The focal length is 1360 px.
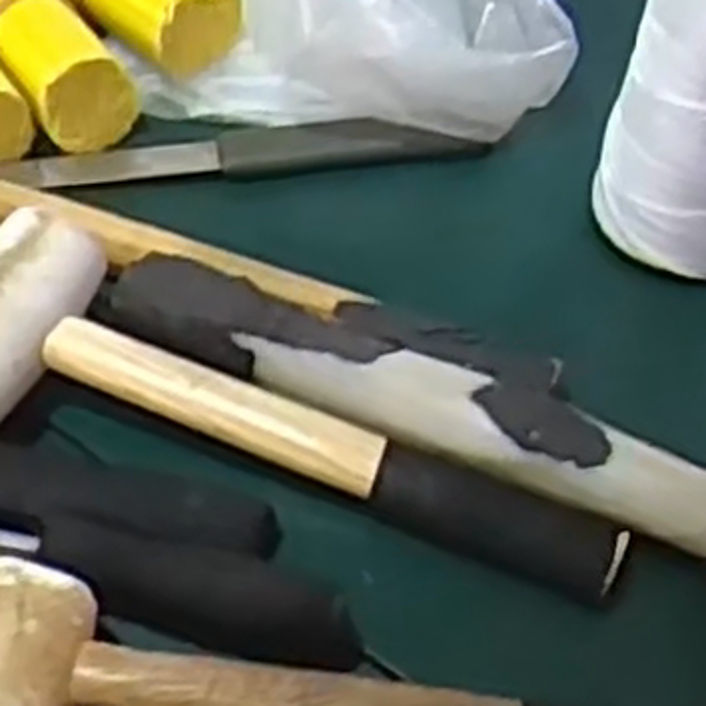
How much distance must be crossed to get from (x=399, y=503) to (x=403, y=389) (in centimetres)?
4.1

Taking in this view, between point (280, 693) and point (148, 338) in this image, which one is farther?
point (148, 338)

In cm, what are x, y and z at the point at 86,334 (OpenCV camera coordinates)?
(-9.6, -0.7, 50.4)

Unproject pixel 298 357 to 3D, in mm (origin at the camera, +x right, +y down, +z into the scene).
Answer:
(-20, 2, 498)

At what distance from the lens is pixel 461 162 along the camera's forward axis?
63.2 cm

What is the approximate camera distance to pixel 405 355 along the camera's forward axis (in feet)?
1.621

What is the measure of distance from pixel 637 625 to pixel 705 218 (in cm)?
17.6

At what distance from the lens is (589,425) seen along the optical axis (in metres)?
0.471

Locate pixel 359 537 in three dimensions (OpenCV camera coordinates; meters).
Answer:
(0.003, 0.065, 0.476)

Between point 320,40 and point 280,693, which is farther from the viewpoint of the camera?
point 320,40

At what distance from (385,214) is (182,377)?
170 mm

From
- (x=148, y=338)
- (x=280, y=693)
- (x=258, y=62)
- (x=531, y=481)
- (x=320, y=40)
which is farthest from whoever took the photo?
(x=258, y=62)

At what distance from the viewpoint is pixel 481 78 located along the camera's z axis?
1.921 feet

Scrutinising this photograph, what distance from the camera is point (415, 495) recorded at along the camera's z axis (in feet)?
1.556

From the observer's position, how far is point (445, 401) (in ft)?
1.579

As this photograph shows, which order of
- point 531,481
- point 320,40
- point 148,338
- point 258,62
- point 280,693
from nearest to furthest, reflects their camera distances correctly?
point 280,693
point 531,481
point 148,338
point 320,40
point 258,62

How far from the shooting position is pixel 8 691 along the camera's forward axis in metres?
0.403

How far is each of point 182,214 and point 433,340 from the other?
0.535 ft

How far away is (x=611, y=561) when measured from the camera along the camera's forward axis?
45.9 cm

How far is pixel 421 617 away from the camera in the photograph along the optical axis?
47.0 cm

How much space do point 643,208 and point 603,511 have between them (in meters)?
0.148

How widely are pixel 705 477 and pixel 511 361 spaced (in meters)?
0.086

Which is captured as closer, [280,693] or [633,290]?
[280,693]
